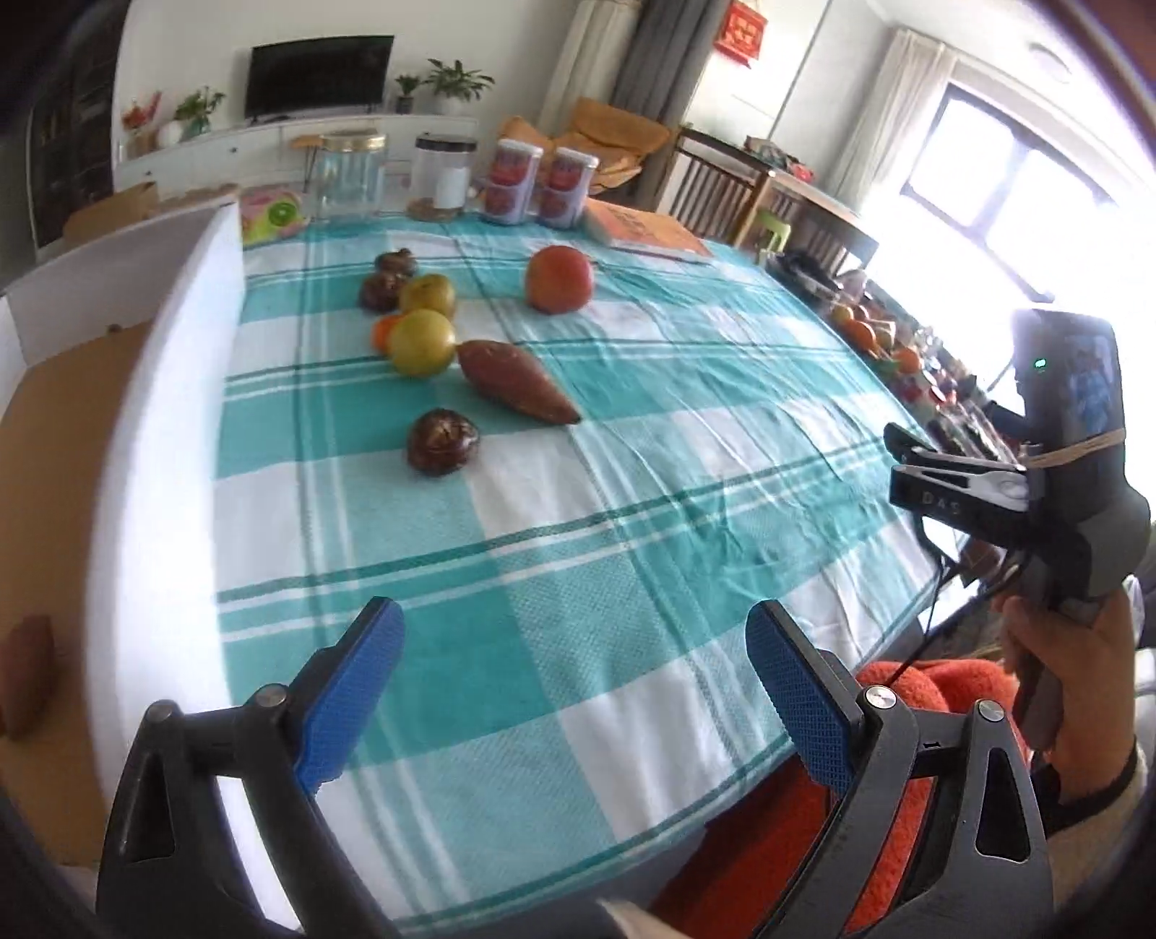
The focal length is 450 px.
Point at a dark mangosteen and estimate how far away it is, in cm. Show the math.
Pixel: (443, 440)
Opposite edges: (421, 473), (459, 413)
Size in the image = sqrt((459 - 421)^2 + (473 - 413)^2) = 71 px
True size: about 4.3 cm
Distance = focal length * true size / size in the image = 450 * 4.3 / 71 = 27.3 cm
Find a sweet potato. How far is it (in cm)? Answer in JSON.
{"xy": [515, 380], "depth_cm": 29.2}
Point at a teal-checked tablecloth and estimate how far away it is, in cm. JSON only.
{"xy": [578, 548], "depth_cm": 25.6}
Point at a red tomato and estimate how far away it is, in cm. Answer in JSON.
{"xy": [558, 278], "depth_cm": 37.8}
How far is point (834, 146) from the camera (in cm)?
224.2
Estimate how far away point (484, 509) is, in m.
0.26
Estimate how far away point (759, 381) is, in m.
0.46
